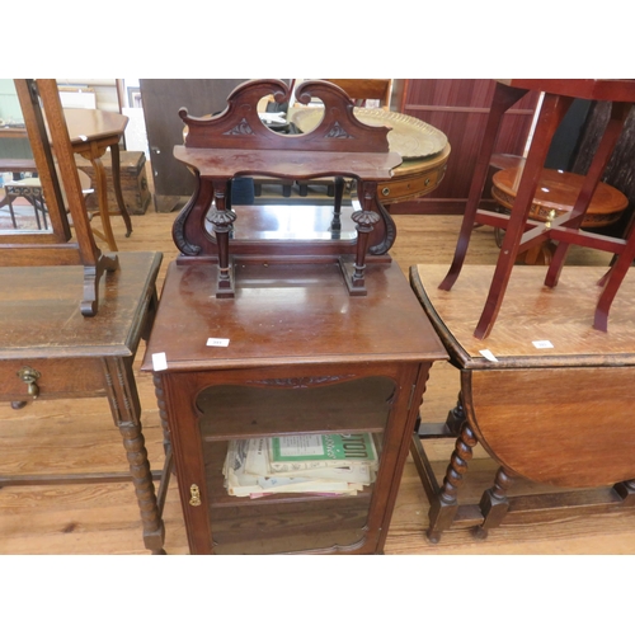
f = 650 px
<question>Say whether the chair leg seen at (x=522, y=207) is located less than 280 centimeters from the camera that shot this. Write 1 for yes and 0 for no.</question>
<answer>1</answer>
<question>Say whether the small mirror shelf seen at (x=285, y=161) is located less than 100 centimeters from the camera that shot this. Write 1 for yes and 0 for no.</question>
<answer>0</answer>
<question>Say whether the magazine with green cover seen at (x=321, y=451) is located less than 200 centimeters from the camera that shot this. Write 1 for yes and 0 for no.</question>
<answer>1</answer>
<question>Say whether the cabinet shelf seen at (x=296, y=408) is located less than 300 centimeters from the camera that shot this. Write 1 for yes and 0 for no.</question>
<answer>1</answer>
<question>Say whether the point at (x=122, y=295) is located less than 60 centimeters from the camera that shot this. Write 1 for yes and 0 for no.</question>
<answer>0</answer>
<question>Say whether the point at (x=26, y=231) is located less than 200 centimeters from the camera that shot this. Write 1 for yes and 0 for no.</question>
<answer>1</answer>
